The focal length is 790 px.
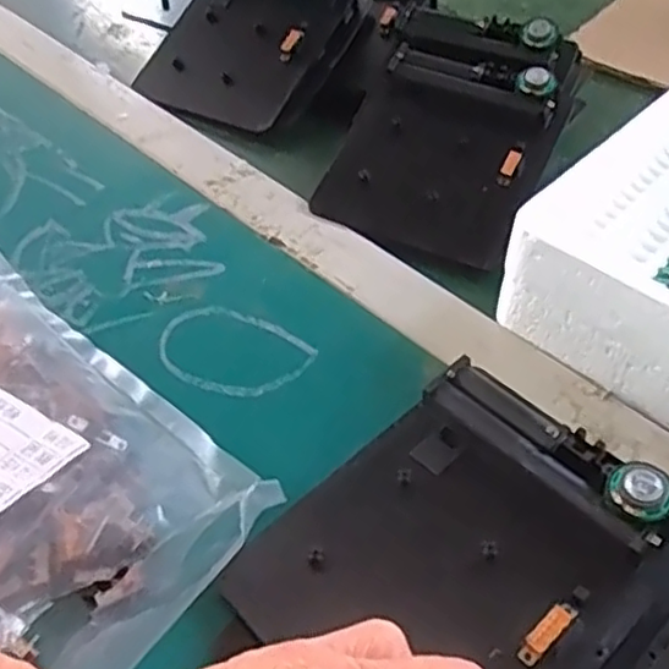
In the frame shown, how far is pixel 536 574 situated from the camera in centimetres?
25.6

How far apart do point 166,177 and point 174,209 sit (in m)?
0.032

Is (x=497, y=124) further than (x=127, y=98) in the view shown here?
No

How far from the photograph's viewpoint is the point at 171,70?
534 mm

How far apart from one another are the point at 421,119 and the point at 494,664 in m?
0.310

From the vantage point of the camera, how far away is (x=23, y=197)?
1.444 feet

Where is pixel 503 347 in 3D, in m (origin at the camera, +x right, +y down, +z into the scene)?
(0.078, 0.006, 0.365)

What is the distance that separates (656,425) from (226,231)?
0.232 metres

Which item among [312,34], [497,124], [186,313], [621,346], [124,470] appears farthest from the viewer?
[312,34]

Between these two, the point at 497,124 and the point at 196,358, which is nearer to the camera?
the point at 196,358

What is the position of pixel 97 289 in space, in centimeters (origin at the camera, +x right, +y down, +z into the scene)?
(-11.4, -2.2, 38.6)

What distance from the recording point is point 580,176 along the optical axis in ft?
1.219

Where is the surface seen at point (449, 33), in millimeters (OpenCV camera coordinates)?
(71, -186, 487)

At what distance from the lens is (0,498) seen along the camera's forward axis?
0.850 ft

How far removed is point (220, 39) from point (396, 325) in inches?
10.70

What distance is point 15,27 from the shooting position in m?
0.589

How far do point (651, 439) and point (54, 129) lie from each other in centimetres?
38.3

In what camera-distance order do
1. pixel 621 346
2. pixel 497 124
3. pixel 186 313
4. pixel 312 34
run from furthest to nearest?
1. pixel 312 34
2. pixel 497 124
3. pixel 186 313
4. pixel 621 346

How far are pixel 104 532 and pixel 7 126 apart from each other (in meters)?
0.309

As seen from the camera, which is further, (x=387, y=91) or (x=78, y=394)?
(x=387, y=91)

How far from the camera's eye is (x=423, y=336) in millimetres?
366

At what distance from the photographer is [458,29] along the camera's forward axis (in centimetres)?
49.1

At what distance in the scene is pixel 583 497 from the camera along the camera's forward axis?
0.267 meters
